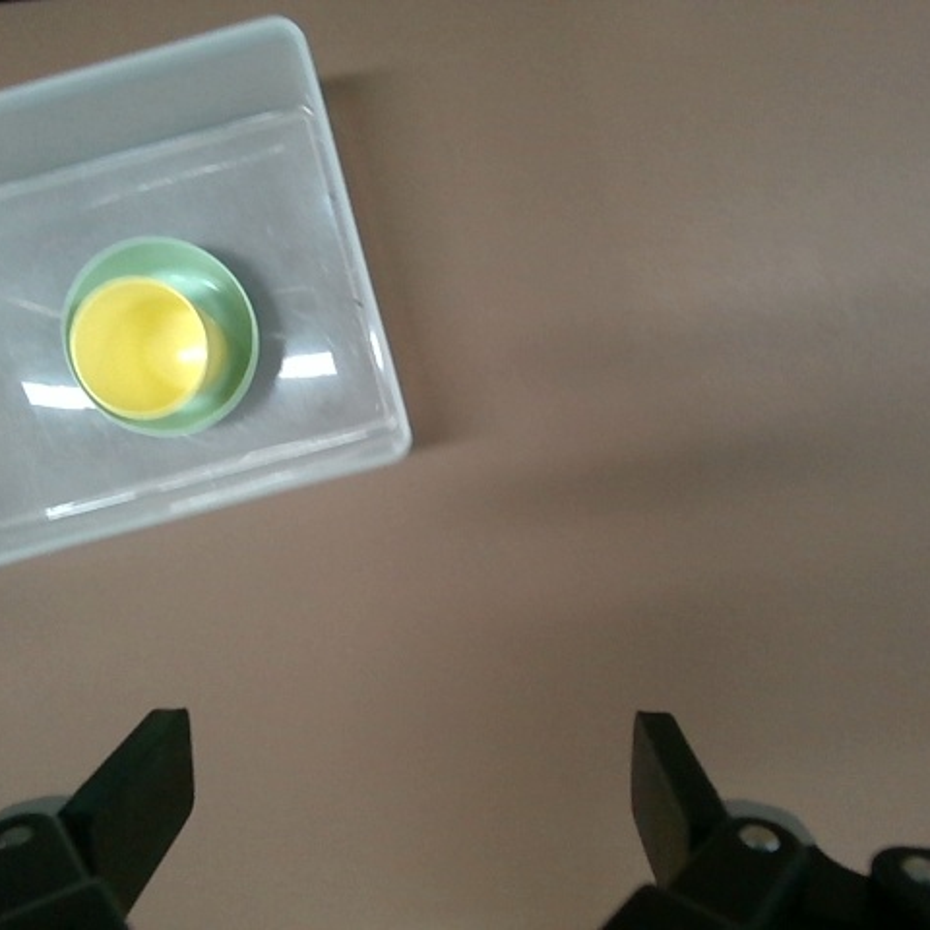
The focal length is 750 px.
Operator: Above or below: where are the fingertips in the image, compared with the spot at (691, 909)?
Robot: above
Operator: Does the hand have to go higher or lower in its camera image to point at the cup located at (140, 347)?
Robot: up
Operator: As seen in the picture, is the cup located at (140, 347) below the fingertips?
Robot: no
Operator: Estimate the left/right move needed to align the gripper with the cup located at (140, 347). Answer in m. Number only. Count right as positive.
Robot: -0.179
